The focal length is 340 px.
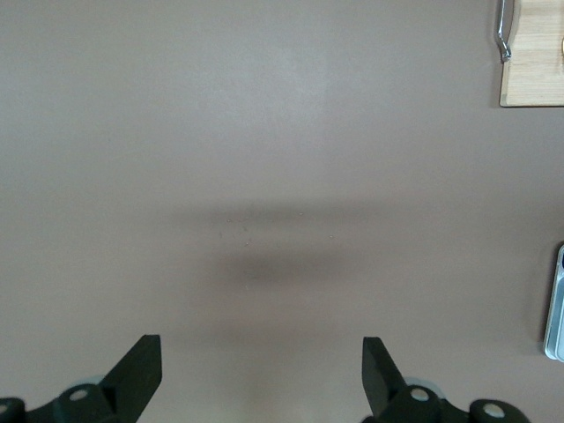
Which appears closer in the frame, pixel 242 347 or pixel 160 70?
pixel 160 70

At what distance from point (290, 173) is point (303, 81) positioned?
0.131 metres

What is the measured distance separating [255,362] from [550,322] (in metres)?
0.487

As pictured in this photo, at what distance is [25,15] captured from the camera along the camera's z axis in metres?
0.461

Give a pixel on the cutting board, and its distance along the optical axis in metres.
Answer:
(532, 63), 0.474 metres

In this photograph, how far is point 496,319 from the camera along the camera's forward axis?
0.565 metres

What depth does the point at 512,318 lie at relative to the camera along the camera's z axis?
56.5 centimetres

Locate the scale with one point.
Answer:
[555, 304]

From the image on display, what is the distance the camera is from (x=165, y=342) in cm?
57.3

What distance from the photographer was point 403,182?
0.515 metres

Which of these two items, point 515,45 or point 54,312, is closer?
point 515,45

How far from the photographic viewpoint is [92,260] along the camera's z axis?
21.26 inches

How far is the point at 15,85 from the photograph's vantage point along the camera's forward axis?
1.577 ft

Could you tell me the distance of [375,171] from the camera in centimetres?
51.1

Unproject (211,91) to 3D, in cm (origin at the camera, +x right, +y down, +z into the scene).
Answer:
(-10.3, -17.6, 48.4)

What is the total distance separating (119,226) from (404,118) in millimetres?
459

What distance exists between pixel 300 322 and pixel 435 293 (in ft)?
0.741

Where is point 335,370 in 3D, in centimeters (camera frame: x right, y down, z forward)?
(8.7, 26.8, 58.6)

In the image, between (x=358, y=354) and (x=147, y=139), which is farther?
(x=358, y=354)
